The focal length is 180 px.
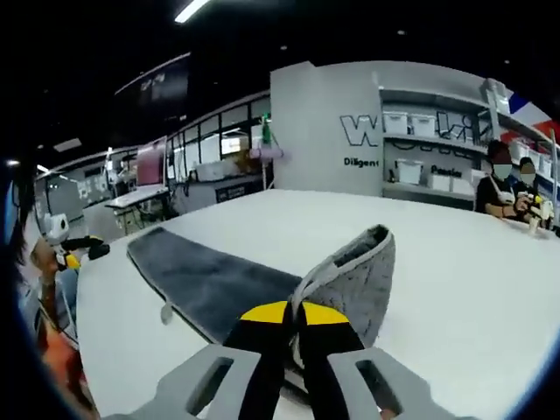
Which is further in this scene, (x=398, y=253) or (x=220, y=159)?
(x=220, y=159)

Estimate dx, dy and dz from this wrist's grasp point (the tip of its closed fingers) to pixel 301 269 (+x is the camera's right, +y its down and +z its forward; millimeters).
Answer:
(9, 40, 211)

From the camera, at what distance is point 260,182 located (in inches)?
112.31

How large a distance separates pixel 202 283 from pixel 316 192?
3.031ft

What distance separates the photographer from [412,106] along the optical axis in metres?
1.743

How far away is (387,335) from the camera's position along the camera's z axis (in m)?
0.175

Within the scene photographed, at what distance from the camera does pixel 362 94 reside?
2.076 m

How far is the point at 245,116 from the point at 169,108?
3.728m

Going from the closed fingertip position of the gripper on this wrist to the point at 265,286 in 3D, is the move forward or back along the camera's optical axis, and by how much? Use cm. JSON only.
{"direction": "forward", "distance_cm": 13.9}

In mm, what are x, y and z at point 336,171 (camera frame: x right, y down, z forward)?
(689, -716, 2655)

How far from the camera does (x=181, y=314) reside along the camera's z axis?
209 mm

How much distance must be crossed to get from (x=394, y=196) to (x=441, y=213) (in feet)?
5.845

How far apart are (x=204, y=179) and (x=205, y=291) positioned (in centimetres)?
237.3

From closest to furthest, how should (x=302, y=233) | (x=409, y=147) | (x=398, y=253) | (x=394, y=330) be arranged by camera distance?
(x=394, y=330) < (x=398, y=253) < (x=302, y=233) < (x=409, y=147)

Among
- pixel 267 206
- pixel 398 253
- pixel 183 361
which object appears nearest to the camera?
pixel 183 361

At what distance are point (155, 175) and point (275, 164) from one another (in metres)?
2.485

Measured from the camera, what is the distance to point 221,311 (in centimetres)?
21.6

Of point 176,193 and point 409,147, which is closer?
point 409,147

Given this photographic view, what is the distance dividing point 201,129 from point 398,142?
5034 mm

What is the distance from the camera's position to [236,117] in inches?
151.90

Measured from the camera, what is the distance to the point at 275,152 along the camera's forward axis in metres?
2.424

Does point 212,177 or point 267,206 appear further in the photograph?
point 212,177

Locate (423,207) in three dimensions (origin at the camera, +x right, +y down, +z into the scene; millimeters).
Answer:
(636, -53, 725)

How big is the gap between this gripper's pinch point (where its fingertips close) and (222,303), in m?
0.162

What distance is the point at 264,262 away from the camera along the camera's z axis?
368 mm

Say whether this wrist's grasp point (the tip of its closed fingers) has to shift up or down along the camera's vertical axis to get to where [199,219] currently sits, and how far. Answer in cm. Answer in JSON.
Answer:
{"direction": "up", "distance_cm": 5.4}

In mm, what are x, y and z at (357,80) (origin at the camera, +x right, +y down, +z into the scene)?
(984, -2042, 2028)
